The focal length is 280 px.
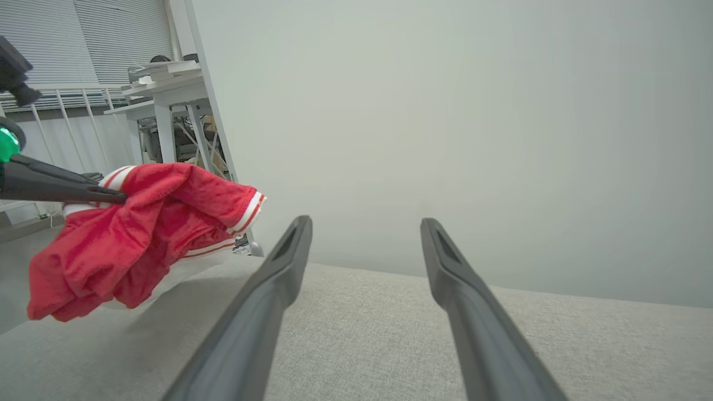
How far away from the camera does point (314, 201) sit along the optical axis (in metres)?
0.68

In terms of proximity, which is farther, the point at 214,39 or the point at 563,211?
the point at 214,39

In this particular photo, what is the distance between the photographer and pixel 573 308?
0.979ft

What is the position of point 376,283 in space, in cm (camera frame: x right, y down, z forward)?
(3.0, 11.7, 38.3)

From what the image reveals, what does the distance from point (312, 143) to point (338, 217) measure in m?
0.18

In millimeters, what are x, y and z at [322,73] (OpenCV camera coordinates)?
(-65, -255, 549)

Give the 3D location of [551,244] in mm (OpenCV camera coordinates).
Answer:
(354, 82, 486)

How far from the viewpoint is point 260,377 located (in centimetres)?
6.3

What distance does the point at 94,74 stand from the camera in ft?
7.96

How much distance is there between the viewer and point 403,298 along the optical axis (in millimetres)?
338

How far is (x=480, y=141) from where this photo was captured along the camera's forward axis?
47.4 centimetres

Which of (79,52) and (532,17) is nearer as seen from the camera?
(532,17)

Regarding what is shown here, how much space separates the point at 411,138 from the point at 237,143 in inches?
18.26

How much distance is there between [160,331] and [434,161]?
489mm

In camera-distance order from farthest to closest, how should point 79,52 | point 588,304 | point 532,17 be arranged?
point 79,52 → point 532,17 → point 588,304

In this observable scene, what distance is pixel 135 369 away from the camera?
0.881 ft

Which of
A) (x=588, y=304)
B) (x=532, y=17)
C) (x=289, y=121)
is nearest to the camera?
(x=588, y=304)

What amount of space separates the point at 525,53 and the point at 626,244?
1.167ft

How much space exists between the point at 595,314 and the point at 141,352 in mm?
489

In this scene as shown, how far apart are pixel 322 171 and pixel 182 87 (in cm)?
65.7

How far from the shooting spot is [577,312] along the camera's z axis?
11.36 inches

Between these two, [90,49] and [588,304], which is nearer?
[588,304]

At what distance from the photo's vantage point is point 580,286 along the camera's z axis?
0.49 m
